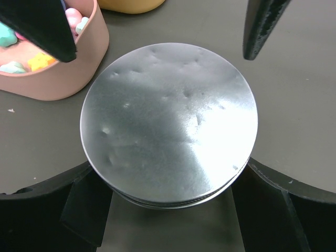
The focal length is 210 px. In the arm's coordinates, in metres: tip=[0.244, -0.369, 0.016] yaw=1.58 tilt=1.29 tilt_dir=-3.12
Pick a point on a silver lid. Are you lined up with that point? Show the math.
Silver lid: at (169, 123)
Going straight down, the gripper lands at: (171, 152)
Error right in the image ~ 0.004 m
Error up in the image ~ -0.005 m, after correcting for the viewing angle (in raw pixels, the point is above the landing spot)
Image right, in the arm's axes = (cos(yaw), sin(yaw)) = (cos(1.58), sin(1.58)) = (-0.009, 1.000)
Image up, in the arm's axes = (-sin(yaw), cos(yaw)) = (-1.000, -0.009)
Move = error right * image right + error up * image up = 0.004 * (-0.009, 1.000) + (-0.005) * (-1.000, -0.009) = (0.005, 0.004) m
Target = tip + move = (0.244, -0.369) + (0.005, 0.004) = (0.249, -0.365) m
Distance to move = sqrt(0.005**2 + 0.004**2) = 0.006 m
Lined up (within 0.02 m)? 0.006 < 0.02, so yes
